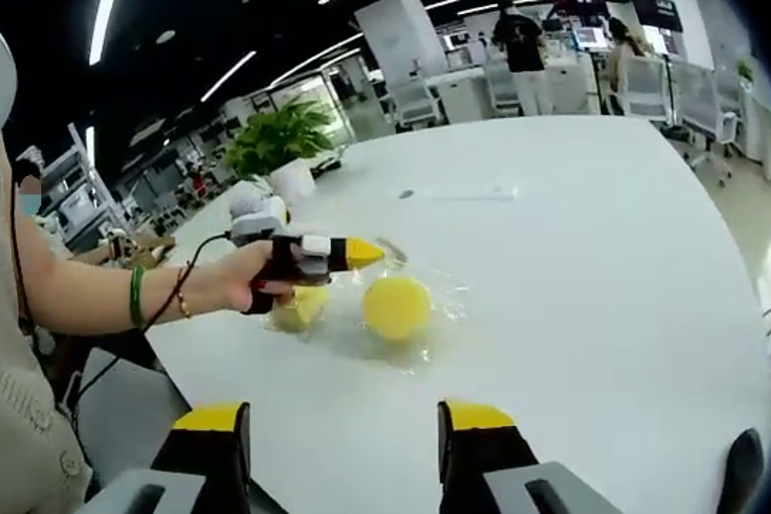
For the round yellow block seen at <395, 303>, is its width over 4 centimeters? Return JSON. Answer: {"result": true}
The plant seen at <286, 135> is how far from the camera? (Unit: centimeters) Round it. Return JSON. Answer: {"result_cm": 84}
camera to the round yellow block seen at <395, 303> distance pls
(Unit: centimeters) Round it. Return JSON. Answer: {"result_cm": 31}
